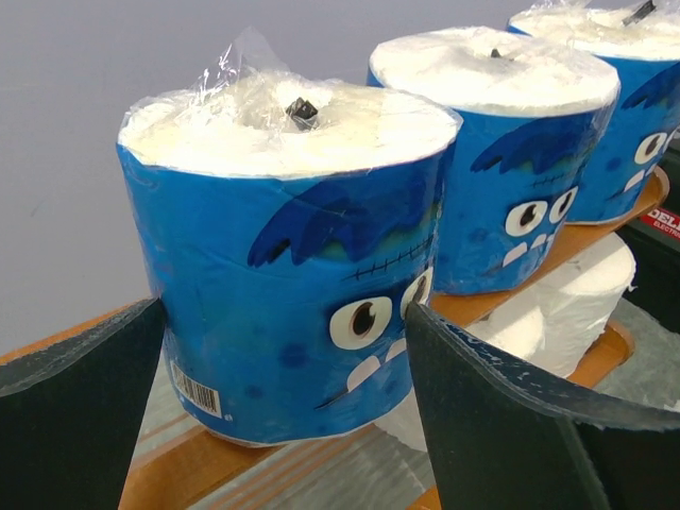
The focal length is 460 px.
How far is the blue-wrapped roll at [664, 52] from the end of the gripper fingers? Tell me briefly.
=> It's 23.3 centimeters.
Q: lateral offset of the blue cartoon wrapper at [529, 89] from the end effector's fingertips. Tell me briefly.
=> It's 9.5 centimeters to the right.
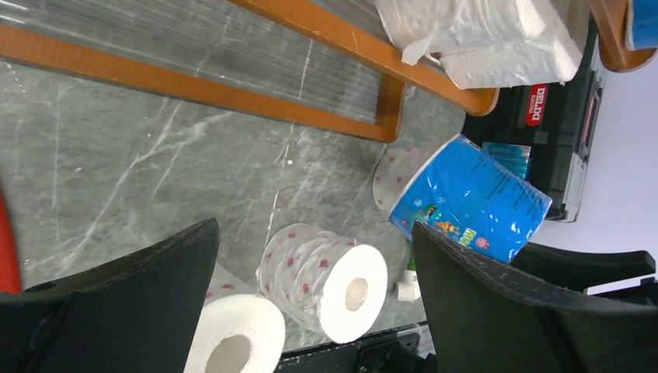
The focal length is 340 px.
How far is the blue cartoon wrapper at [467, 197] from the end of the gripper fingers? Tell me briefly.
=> It's 17.7 centimeters.
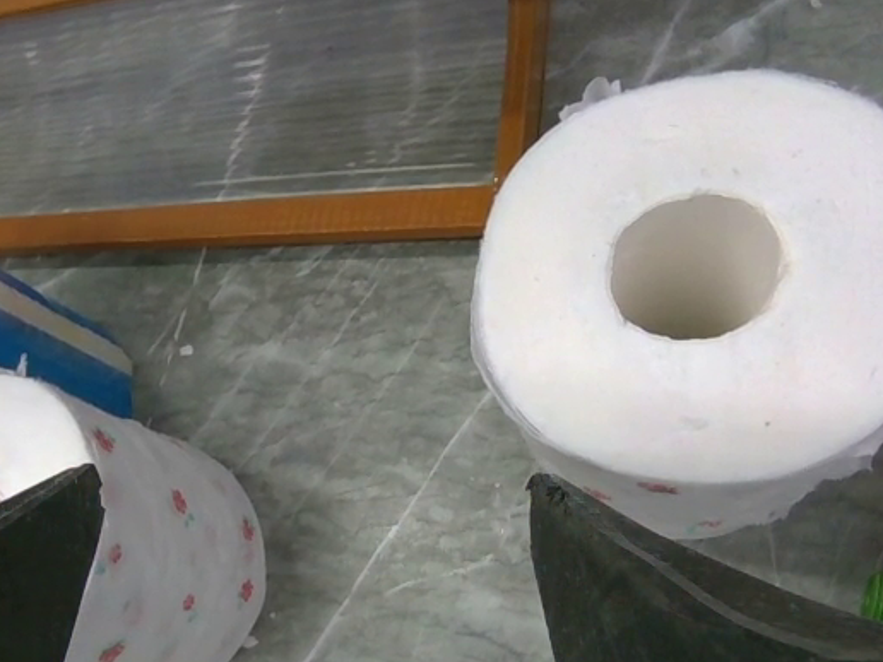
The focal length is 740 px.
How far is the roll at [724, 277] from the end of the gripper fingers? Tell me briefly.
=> It's 12.8 centimeters.
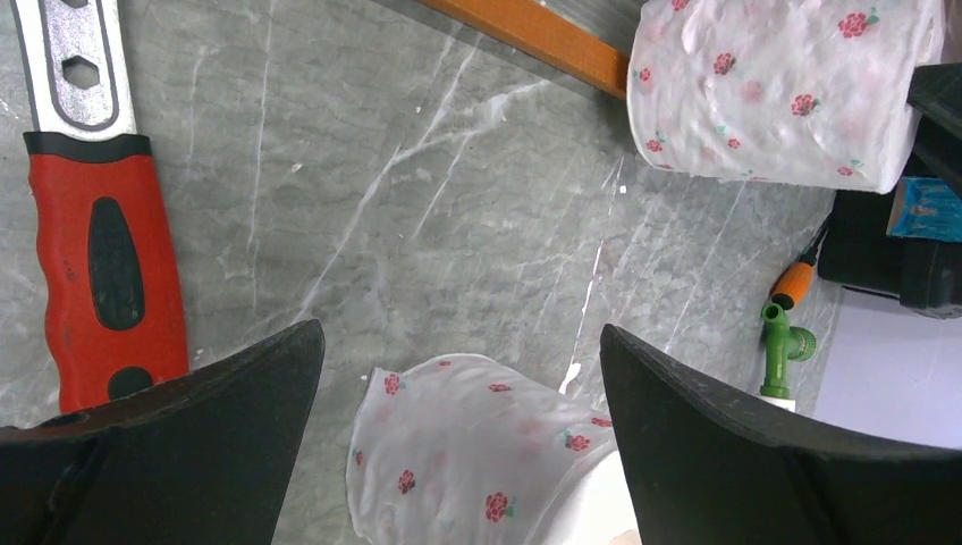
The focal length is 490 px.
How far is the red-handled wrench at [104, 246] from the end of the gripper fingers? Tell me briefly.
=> It's 11.1 centimeters.
